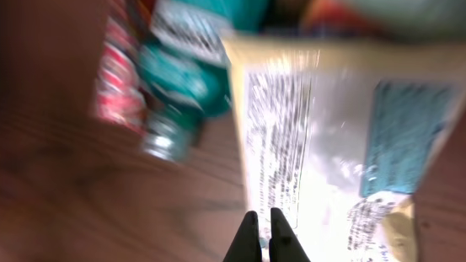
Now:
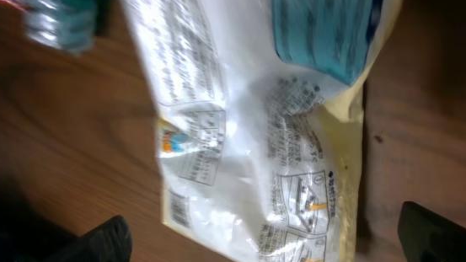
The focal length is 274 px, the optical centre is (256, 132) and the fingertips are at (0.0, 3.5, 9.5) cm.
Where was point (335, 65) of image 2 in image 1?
[406, 185]
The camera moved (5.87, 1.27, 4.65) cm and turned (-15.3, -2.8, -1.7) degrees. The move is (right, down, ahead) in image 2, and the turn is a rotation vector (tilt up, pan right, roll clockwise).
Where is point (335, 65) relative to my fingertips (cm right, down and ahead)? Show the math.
Match in image 1: (406, 185)
Lens distortion: small
Without the rotation = (406, 185) rotated by (15.3, 2.8, 1.7) degrees = (420, 116)
Shift in x = 420 - 335 = 85 px
Pixels from centre = 420 - 256 = 164 px
Depth = (focal length · move right - pixels from centre · move ahead) / shift = (274 · 5.87 - 164 · 4.65) / 85 = (1608.38 - 762.6) / 85 = 845.78 / 85 = 10.0 cm
Right of the camera = (x - centre x) · depth / focal length = (335 - 256) · 10.0 / 274 = 2.9 cm
Down from the camera = (y - centre y) · depth / focal length = (65 - 132) · 10.0 / 274 = -2.4 cm
Offset = (right, down, depth) - fingertips = (2.9, -2.4, 10.0) - (0.0, 3.5, 9.5) = (2.9, -5.9, 0.5) cm
Between the fingers? no
